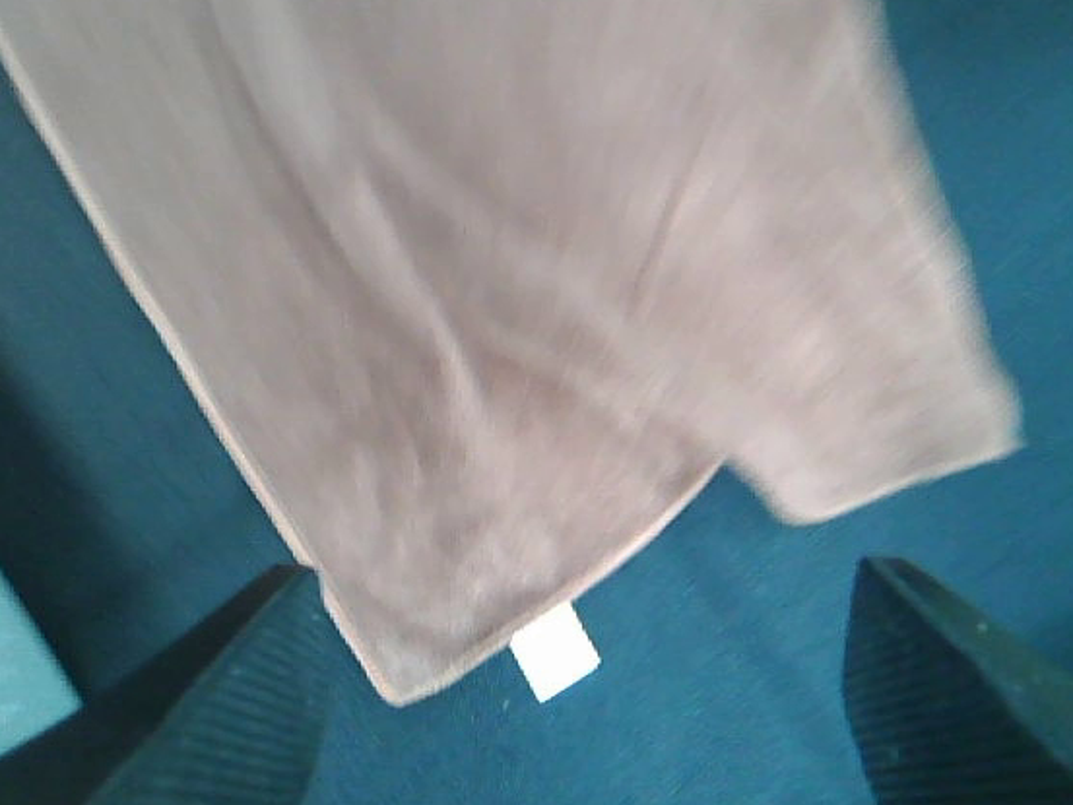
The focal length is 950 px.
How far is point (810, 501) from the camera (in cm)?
43.4
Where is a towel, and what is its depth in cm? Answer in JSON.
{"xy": [511, 284], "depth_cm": 41.7}
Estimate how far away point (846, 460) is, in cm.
43.9
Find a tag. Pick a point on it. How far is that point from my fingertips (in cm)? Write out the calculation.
Where the fingertips would meet: pixel (583, 629), depth ≈ 12.1 cm
Tag: pixel (555, 652), depth ≈ 40.8 cm
Ahead = object depth − fingertip depth = 40.8 − 12.1 = 28.7 cm
Right of the fingertips ≈ -1.2 cm
Down from the fingertips ≈ 8.5 cm
Total distance = √(ahead² + right² + down²) = √(28.7² + (-1.2)² + 8.5²) = 30.0 cm
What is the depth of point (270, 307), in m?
0.399
